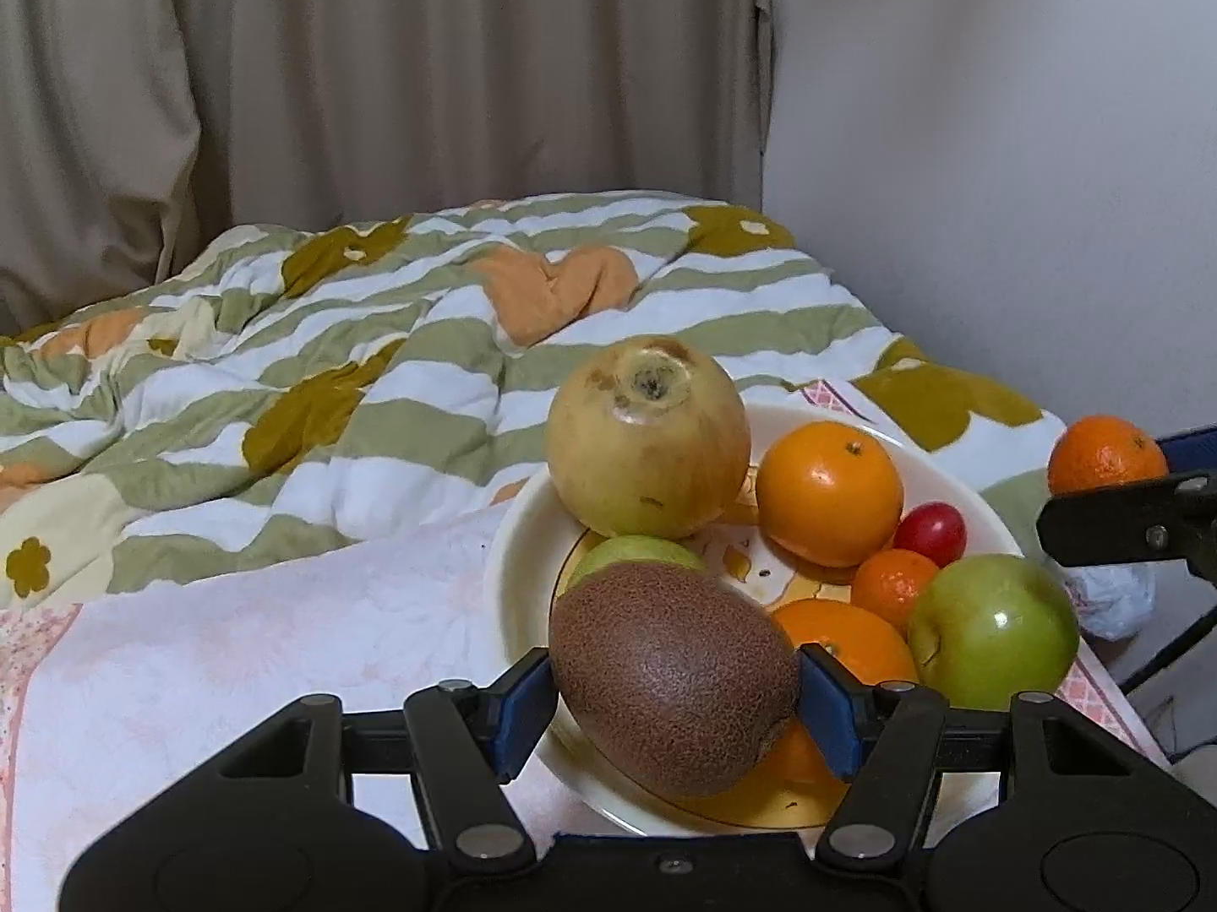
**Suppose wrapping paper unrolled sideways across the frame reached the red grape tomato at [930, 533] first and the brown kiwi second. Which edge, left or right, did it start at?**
right

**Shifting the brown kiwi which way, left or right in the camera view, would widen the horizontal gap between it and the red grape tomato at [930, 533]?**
left

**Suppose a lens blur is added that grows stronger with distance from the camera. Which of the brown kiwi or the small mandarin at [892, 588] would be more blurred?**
the small mandarin

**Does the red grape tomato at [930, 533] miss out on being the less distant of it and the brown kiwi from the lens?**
yes

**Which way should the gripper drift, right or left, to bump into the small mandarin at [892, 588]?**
right

